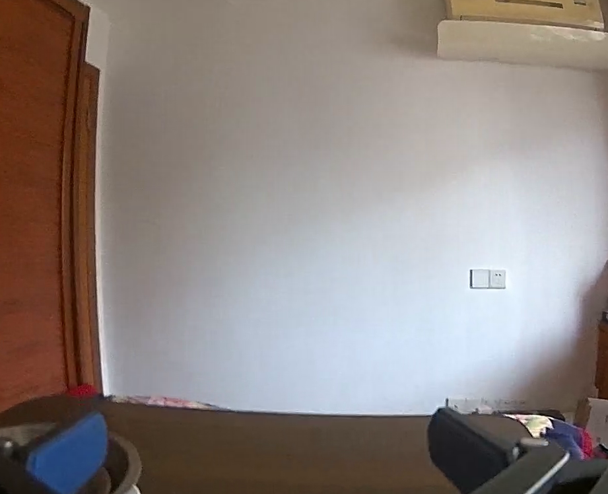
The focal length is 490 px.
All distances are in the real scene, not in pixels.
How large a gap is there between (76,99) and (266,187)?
1016 mm

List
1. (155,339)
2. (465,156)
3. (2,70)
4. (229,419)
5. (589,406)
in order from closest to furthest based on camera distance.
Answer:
(229,419), (2,70), (589,406), (465,156), (155,339)

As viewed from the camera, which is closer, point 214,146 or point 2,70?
point 2,70

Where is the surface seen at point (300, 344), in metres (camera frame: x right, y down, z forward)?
(-0.016, 0.433, 2.166)

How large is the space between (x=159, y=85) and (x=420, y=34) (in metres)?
1.286

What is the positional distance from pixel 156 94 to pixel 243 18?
1.890ft

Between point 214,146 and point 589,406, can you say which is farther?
point 214,146

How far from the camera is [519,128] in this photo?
6.439ft

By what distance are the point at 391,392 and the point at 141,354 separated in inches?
48.81

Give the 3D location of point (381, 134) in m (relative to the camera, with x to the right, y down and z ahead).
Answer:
(0.340, -0.495, 2.097)

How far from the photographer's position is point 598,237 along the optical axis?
187.5cm

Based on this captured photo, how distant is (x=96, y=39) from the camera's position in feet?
7.524

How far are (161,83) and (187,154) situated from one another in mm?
424

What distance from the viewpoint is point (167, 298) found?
7.570 feet

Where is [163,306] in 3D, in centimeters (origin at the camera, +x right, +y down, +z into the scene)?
(-68.3, 28.3, 231.2)

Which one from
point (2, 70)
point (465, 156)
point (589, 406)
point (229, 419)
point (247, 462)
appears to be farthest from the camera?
point (465, 156)

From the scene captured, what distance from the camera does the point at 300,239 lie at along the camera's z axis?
2.170m

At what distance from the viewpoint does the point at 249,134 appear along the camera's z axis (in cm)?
222.3

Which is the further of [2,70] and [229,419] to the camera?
[2,70]

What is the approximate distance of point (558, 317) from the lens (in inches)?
75.52

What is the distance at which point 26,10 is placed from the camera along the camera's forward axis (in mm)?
1120

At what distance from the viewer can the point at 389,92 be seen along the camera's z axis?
2.089m

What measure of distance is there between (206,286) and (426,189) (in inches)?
42.86
